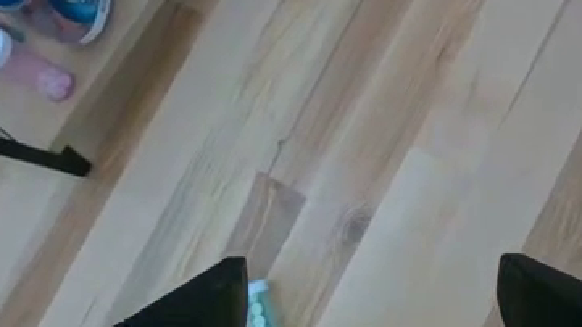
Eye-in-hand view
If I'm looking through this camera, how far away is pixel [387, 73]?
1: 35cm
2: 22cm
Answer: 1
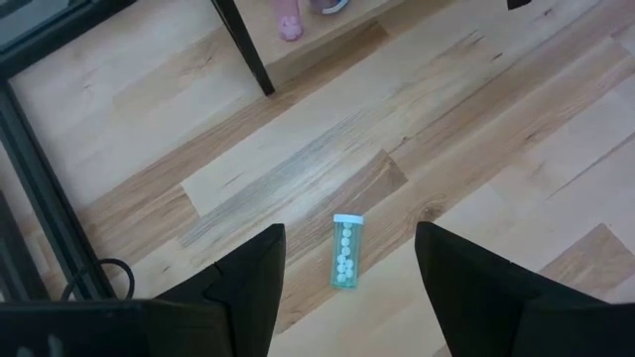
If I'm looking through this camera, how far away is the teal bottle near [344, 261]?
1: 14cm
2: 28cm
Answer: 2
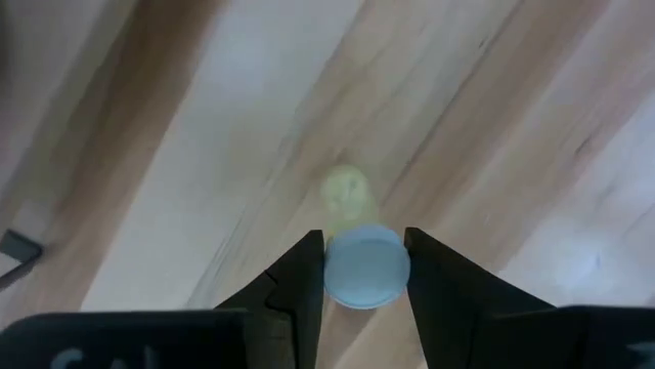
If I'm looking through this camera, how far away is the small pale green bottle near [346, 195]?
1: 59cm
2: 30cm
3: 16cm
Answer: 3
